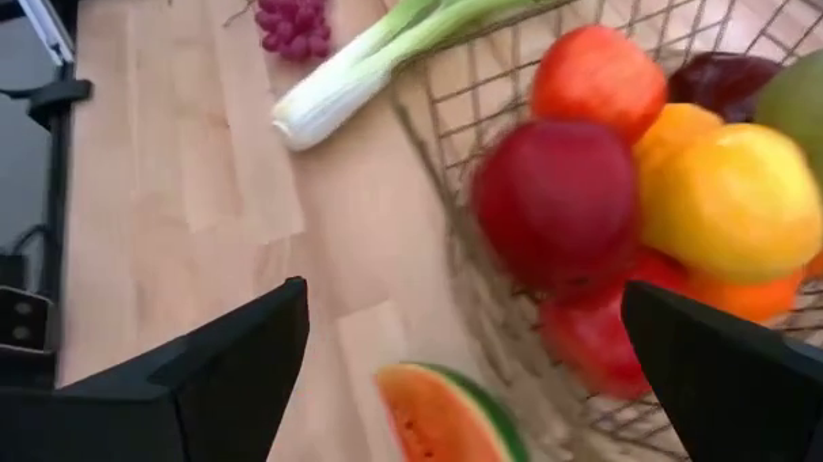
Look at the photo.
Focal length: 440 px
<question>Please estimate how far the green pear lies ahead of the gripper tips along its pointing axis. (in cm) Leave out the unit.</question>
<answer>12.3</answer>
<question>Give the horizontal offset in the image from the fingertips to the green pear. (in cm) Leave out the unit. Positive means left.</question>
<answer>-17.4</answer>
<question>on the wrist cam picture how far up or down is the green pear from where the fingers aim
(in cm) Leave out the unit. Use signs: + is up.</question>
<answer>3.6</answer>
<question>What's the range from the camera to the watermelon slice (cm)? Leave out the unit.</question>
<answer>24.5</answer>
